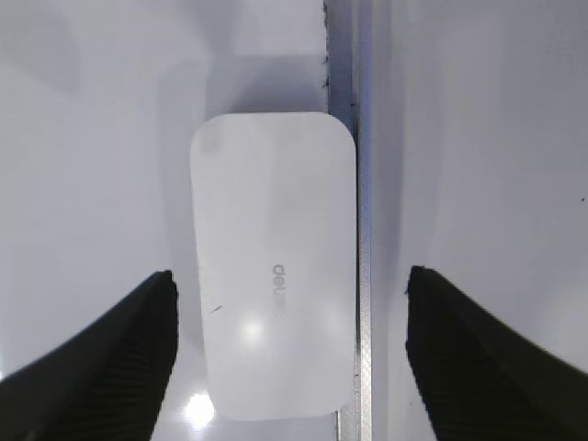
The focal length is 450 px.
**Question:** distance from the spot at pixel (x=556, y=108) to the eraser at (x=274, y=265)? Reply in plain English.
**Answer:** I'd say 14.1 cm.

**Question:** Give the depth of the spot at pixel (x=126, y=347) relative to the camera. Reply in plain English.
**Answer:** The spot at pixel (x=126, y=347) sits about 8.6 cm away.

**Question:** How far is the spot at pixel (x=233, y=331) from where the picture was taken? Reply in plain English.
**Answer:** About 18.3 cm from the camera.

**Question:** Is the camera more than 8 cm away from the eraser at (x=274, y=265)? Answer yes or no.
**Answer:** Yes

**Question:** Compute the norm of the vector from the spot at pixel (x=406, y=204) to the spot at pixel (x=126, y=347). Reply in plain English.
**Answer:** About 14.8 cm apart.

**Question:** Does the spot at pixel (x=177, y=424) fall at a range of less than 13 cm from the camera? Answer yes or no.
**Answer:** No

